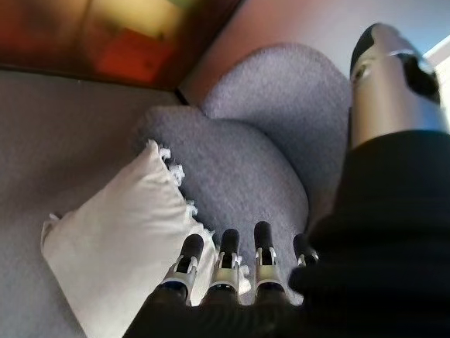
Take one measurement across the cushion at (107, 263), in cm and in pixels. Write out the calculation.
Real size ~ 32.2 cm
Edges: (64, 296), (188, 204)
Size in pixels = sqrt((188 - 64)**2 + (296 - 204)**2) = 154 px
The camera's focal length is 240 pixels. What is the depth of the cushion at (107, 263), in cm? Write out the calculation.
Depth = focal length * real size / size in pixels = 240 * 32.2 / 154 = 50.2 cm
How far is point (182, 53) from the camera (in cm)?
116.2
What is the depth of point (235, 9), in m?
1.122
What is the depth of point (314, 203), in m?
0.894
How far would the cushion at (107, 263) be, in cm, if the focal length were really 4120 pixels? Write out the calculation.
Depth = focal length * real size / size in pixels = 4120 * 32.2 / 154 = 861.5 cm
